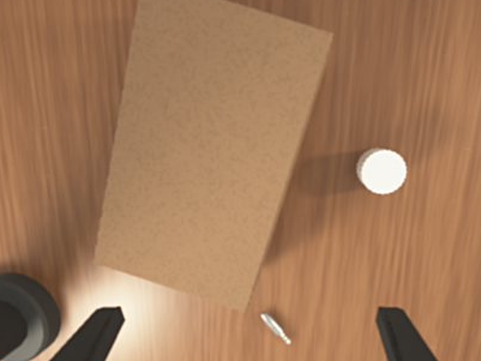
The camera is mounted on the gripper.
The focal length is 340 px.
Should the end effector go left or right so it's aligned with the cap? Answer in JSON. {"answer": "right"}
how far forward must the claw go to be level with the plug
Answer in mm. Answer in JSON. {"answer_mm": 134}
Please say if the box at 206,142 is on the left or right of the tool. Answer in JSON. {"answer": "left"}
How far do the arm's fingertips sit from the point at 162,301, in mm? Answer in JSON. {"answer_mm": 241}
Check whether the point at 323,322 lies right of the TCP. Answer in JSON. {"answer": true}
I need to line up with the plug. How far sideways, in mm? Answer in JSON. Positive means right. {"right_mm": 5}
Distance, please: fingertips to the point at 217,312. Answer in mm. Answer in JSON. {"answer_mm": 224}
